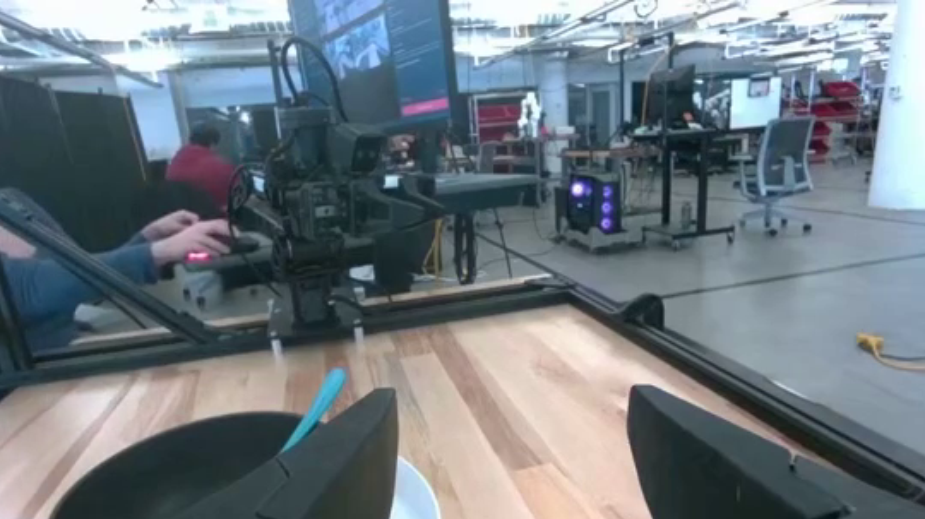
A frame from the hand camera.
### how far in front of the tool tip is the small black bowl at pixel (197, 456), along the approach
1) 21.0 centimeters
2) 30.7 centimeters
1

### Give me the side offset to the small black bowl, measured from the fingertips.
1) 18.3 centimeters to the right
2) 18.3 centimeters to the left
2

### Which way, up or down in its own camera frame, should the end effector shift to point directly at the small black bowl?
1) up
2) down
2

